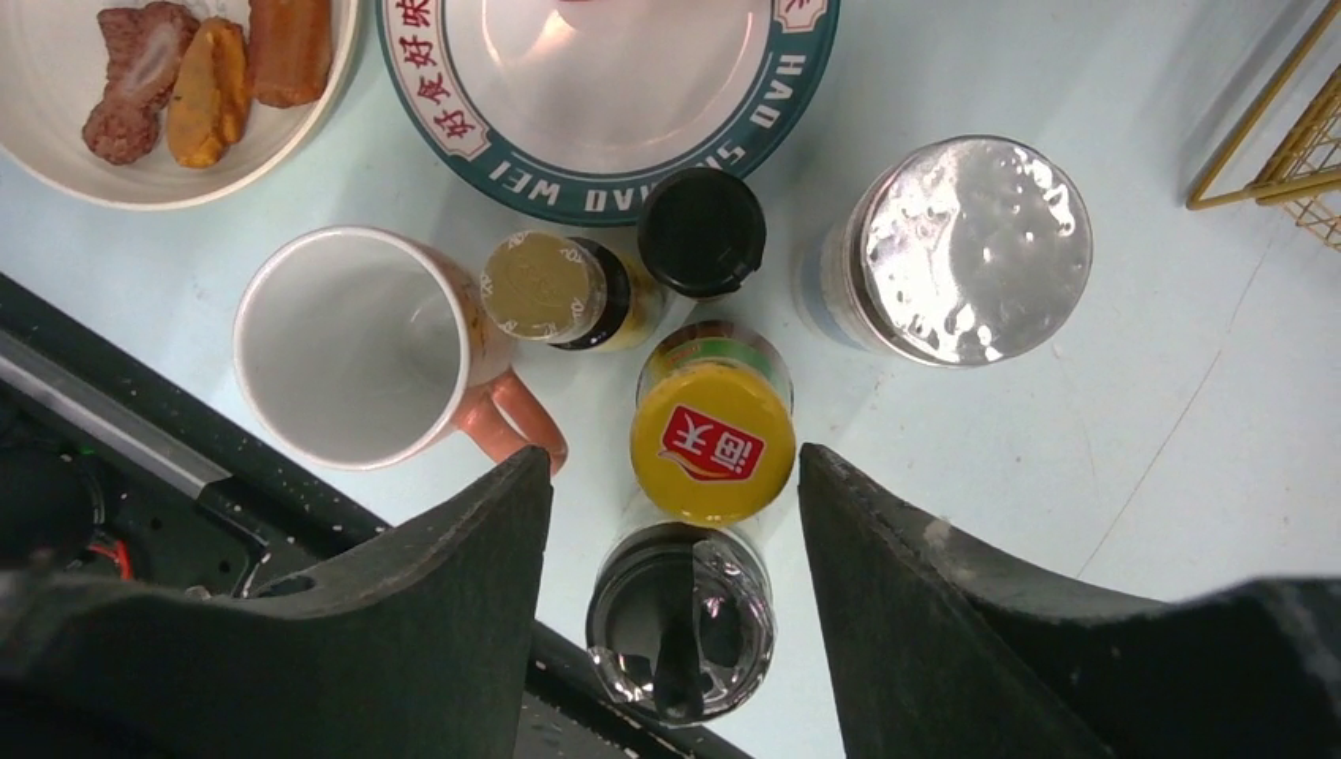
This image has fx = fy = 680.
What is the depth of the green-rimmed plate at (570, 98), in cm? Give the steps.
Physical size ~ 17.0 cm
Opposite edges: (408, 113), (802, 113)
Size in the image = 802 - 408 = 394 px
Depth = focal length * physical size / size in the image = 680 * 17.0 / 394 = 29.3 cm
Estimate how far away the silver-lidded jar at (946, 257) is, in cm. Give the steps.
Physical size ~ 5.7 cm
Opposite edges: (872, 185), (1036, 346)
Size in the image = sqrt((1036 - 872)**2 + (346 - 185)**2) = 230 px
Depth = focal length * physical size / size in the image = 680 * 5.7 / 230 = 16.9 cm
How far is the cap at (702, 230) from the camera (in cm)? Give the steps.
Physical size ~ 4.0 cm
Opposite edges: (702, 168), (702, 298)
Size in the image = 298 - 168 = 130 px
Depth = focal length * physical size / size in the image = 680 * 4.0 / 130 = 20.9 cm
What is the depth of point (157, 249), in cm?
33.2
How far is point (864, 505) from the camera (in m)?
0.107
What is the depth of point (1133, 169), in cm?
30.3
